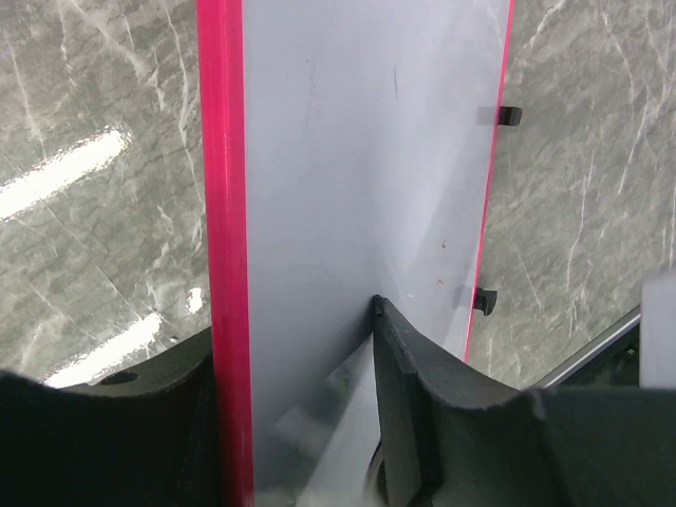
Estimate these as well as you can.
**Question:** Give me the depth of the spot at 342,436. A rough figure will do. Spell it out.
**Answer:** six inches

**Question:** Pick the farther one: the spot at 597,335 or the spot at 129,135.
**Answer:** the spot at 597,335

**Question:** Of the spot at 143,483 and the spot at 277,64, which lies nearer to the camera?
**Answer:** the spot at 143,483

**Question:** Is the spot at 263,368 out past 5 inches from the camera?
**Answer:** no

